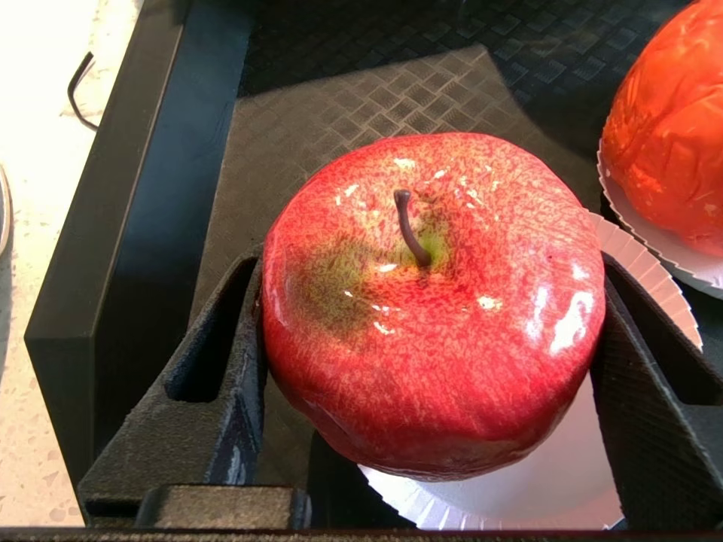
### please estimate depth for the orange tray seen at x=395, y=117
no orange tray in view

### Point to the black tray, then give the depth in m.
x=119, y=226, 0.172 meters

